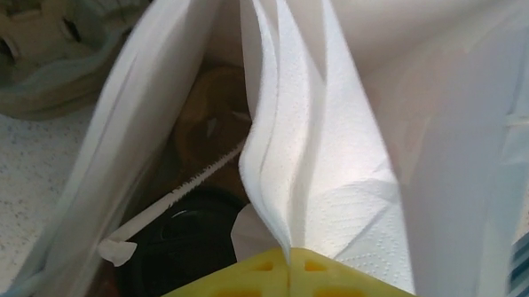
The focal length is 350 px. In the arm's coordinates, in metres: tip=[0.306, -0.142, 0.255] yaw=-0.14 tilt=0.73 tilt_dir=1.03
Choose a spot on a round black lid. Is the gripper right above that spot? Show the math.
Round black lid: pixel (177, 252)
Spot straight below the gripper: (223, 232)
Offset right in the image ≈ -0.025 m
Offset up in the image ≈ -0.010 m
Image right, in the arm's axes = (cos(yaw), sin(yaw)) = (cos(-0.14), sin(-0.14)) = (0.990, -0.140)
Image up, in the arm's axes = (-sin(yaw), cos(yaw)) = (0.140, 0.990)
Move = offset right × image right + offset up × image up = -0.025 × (0.990, -0.140) + (-0.010) × (0.140, 0.990) = (-0.026, -0.006) m
Target = tip + move = (0.306, -0.142) + (-0.026, -0.006) = (0.280, -0.148) m
Length of the move = √((-0.026)² + (-0.006)²) = 0.027 m
Lined up (within 0.02 m)? 0.027 ≥ 0.02, so no
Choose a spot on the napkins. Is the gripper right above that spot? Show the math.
Napkins: pixel (328, 140)
Spot straight below the gripper: (223, 232)
Offset right in the image ≈ 0.011 m
Offset up in the image ≈ 0.035 m
Image right, in the arm's axes = (cos(yaw), sin(yaw)) = (cos(-0.14), sin(-0.14)) = (0.990, -0.140)
Image up, in the arm's axes = (-sin(yaw), cos(yaw)) = (0.140, 0.990)
Move = offset right × image right + offset up × image up = 0.011 × (0.990, -0.140) + 0.035 × (0.140, 0.990) = (0.016, 0.033) m
Target = tip + move = (0.306, -0.142) + (0.016, 0.033) = (0.322, -0.109) m
Length of the move = √(0.016² + 0.033²) = 0.037 m
Lined up (within 0.02 m)? 0.037 ≥ 0.02, so no
